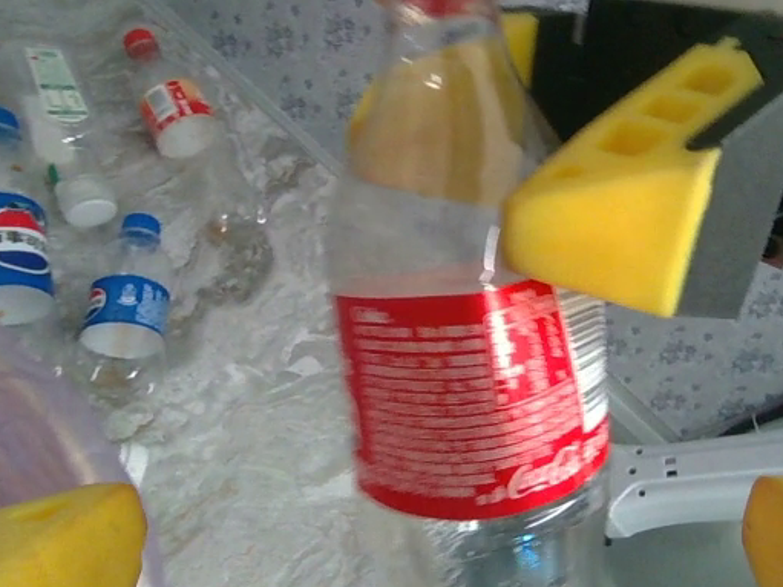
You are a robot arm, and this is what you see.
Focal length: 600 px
Prompt: To make the red-labelled bottle at column 474, row 365 bump the blue-capped bottle at column 123, row 333 by a sideways shove, should the shove go leftward or rightward, as the camera sees it? Answer in JSON.
Response: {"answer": "leftward"}

Prompt: Facing the camera, which way do I nudge the blue-capped bottle at column 123, row 333 so it gets nearer the red-labelled bottle at column 474, row 365, my right or left? Answer in JSON.
Response: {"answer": "left"}

Prompt: Moving at the same steady speed straight from the camera, which could the gripper reach first, the blue-capped bottle at column 123, row 333 or the red-labelled bottle at column 474, row 365? Answer in JSON.
Response: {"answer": "the red-labelled bottle"}

